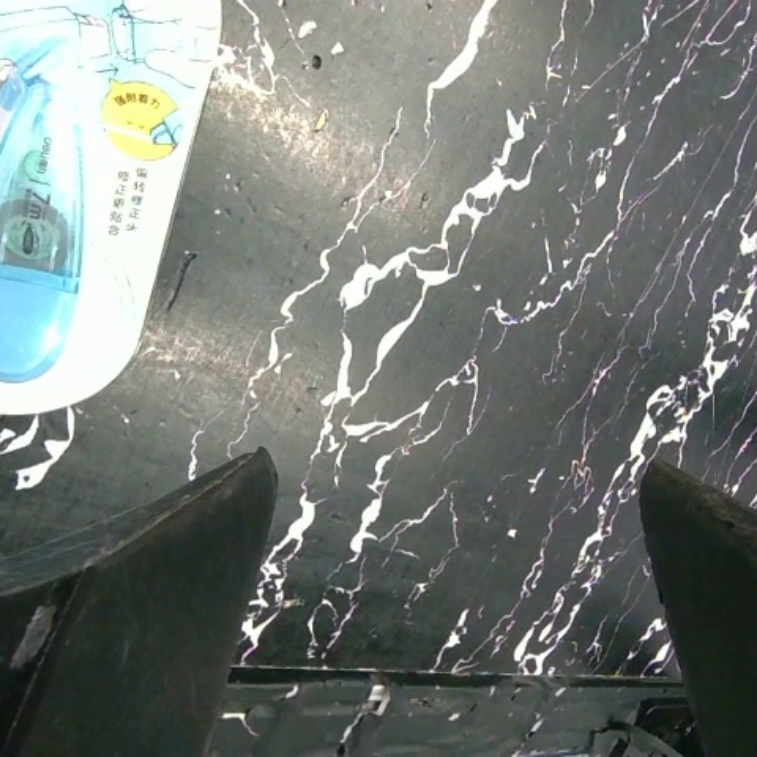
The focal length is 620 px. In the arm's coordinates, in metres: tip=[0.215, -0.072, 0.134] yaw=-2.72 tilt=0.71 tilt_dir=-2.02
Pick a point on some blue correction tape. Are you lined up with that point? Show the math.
Blue correction tape: pixel (26, 229)
Spot straight below the gripper: (291, 322)
Offset right in the image: about -0.077 m
Offset up in the image: about 0.046 m
Image right, in the arm's axes = (cos(yaw), sin(yaw)) = (cos(-2.72), sin(-2.72)) = (-0.912, -0.409)
Image up, in the arm's axes = (-sin(yaw), cos(yaw)) = (0.409, -0.912)
Move = offset right * image right + offset up * image up = -0.077 * (-0.912, -0.409) + 0.046 * (0.409, -0.912) = (0.089, -0.010) m
New position = tip + move = (0.215, -0.072) + (0.089, -0.010) = (0.304, -0.082) m
Length of the move = sqrt(0.089^2 + (-0.010)^2) = 0.090 m
Lined up (within 0.02 m)? 0.090 >= 0.02, so no
